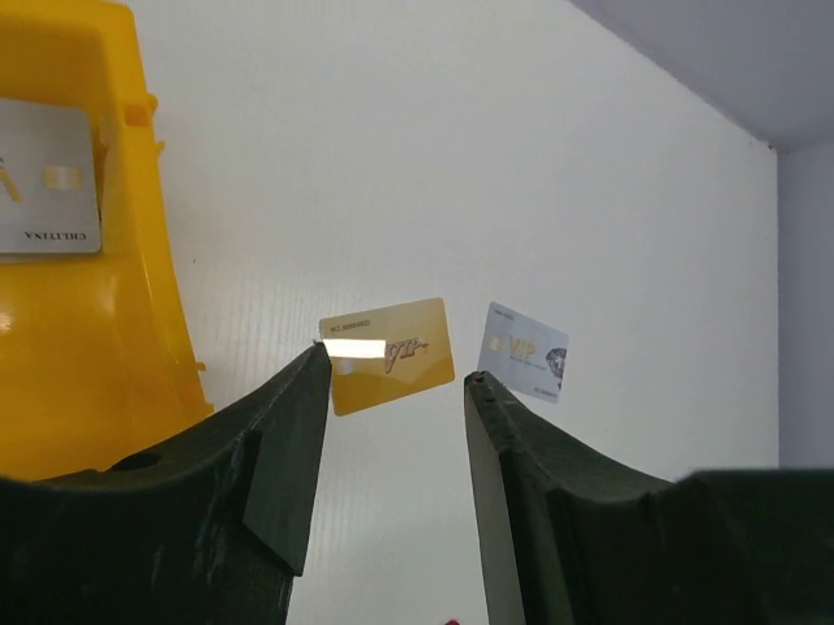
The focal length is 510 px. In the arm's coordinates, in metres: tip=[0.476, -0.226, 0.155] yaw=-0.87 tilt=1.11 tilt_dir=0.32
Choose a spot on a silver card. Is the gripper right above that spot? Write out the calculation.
Silver card: at (47, 169)
Where the gripper would land: (253, 380)
Error right in the image: about -0.088 m
Error up in the image: about 0.077 m
Image right, in the arm's axes = (cos(yaw), sin(yaw)) = (cos(-0.87), sin(-0.87)) = (0.645, -0.764)
Image up, in the arm's axes = (-sin(yaw), cos(yaw)) = (0.764, 0.645)
Move = error right * image right + error up * image up = -0.088 * (0.645, -0.764) + 0.077 * (0.764, 0.645) = (0.002, 0.117) m
Goal = tip + move = (0.476, -0.226) + (0.002, 0.117) = (0.478, -0.109) m
Distance to move = sqrt(0.002^2 + 0.117^2) = 0.117 m
Lined up (within 0.02 m)? 0.117 >= 0.02, so no
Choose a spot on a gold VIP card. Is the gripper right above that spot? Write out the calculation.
Gold VIP card: at (388, 352)
Where the gripper would land: (253, 380)
Error right in the image: about 0.079 m
Error up in the image: about 0.016 m
Image right, in the arm's axes = (cos(yaw), sin(yaw)) = (cos(-0.87), sin(-0.87)) = (0.645, -0.764)
Image up, in the arm's axes = (-sin(yaw), cos(yaw)) = (0.764, 0.645)
Move = error right * image right + error up * image up = 0.079 * (0.645, -0.764) + 0.016 * (0.764, 0.645) = (0.063, -0.050) m
Goal = tip + move = (0.476, -0.226) + (0.063, -0.050) = (0.539, -0.276) m
Distance to move = sqrt(0.063^2 + (-0.050)^2) = 0.080 m
Lined up (within 0.02 m)? 0.080 >= 0.02, so no
